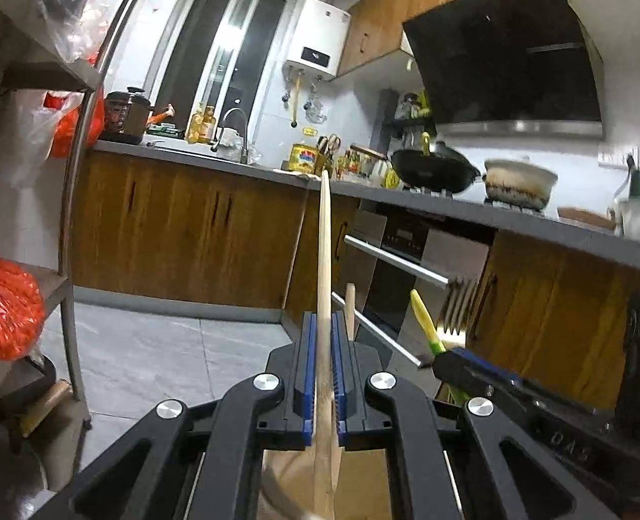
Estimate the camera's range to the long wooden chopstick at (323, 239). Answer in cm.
about 16.8 centimeters
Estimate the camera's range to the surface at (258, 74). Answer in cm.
about 186.0 centimeters
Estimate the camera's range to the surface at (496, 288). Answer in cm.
about 56.7 centimeters
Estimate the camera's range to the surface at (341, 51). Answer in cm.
about 174.0 centimeters
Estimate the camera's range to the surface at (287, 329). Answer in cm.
about 155.9 centimeters
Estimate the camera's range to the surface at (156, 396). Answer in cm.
about 85.9 centimeters
